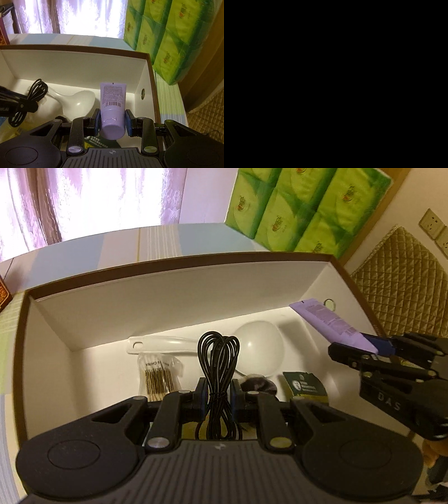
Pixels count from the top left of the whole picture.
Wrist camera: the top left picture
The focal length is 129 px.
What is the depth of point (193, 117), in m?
0.629
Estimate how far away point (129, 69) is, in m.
0.240
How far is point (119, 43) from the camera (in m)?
0.439
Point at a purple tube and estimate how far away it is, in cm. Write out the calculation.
Position in the image: (113, 98)
Edge pixels: (100, 111), (124, 111)
Size in pixels = 124 - 100 = 24 px
Physical size ≈ 2.5 cm
Depth = focal length × physical size / size in pixels = 129 × 2.5 / 24 = 13.4 cm
